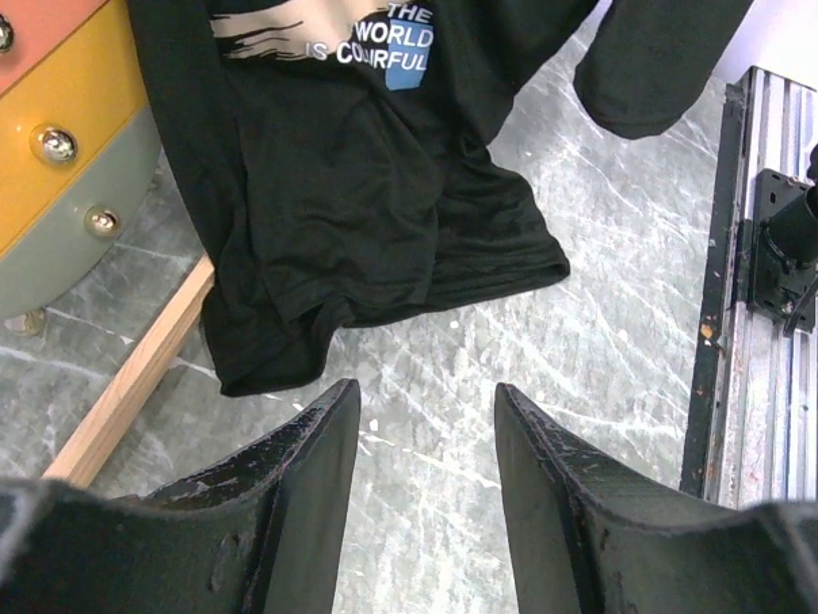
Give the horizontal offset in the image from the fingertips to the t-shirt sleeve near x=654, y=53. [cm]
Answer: 14 right
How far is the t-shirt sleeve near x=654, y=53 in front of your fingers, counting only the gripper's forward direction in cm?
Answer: 29
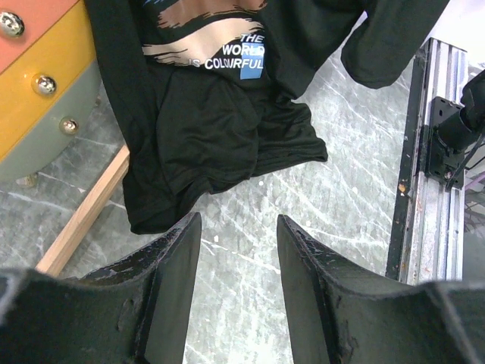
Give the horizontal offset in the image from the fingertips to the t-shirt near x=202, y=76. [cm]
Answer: 6 left
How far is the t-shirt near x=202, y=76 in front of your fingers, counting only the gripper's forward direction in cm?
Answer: 31
